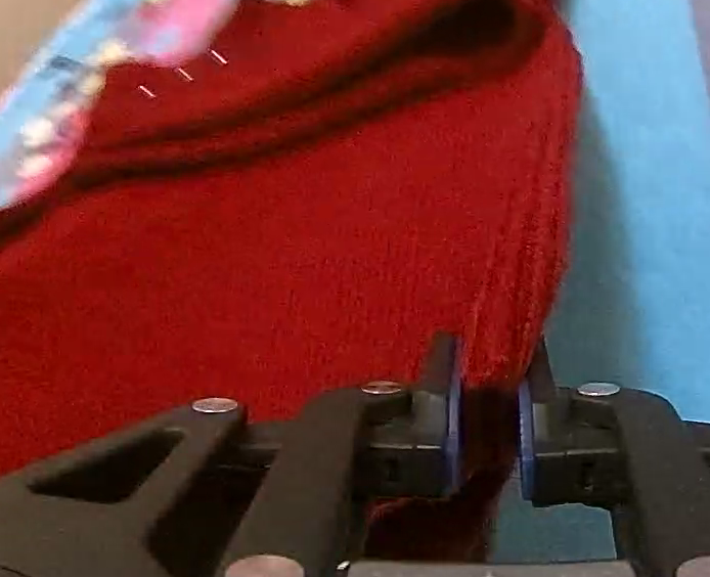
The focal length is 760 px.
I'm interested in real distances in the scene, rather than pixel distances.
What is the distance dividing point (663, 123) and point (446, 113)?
0.128 m

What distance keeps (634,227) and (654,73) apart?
5.47 inches

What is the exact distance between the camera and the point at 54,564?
6.4 cm

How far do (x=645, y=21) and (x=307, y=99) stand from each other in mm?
242

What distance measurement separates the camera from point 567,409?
102 millimetres

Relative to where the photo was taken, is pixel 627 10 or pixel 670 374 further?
pixel 627 10

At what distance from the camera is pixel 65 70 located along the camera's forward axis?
36.83 inches

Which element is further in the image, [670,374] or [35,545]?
[670,374]

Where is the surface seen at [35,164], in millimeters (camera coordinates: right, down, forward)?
(-342, -119, 758)

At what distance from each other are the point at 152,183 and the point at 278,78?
110 millimetres

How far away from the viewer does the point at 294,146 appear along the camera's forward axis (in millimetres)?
473

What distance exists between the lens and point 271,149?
47.6 centimetres

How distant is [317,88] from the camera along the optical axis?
0.486m

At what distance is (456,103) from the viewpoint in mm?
448

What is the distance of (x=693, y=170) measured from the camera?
1.214 ft

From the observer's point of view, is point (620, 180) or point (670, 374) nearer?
point (670, 374)

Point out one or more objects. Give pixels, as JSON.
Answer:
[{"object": "sweater", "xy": [255, 225]}]

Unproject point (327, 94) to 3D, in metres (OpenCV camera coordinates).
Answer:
(-0.019, -0.124, 0.486)
